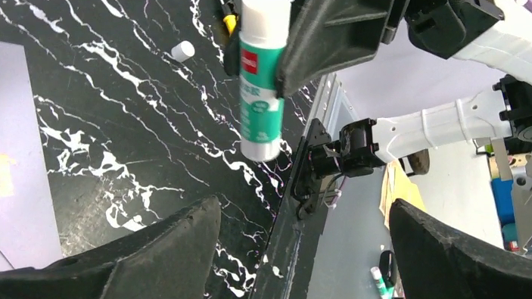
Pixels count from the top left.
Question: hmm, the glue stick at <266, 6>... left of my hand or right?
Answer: Left.

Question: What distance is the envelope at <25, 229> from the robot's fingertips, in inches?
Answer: Approximately 9.6 inches.

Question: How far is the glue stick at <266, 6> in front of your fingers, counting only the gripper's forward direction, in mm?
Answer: Approximately 33 millimetres.

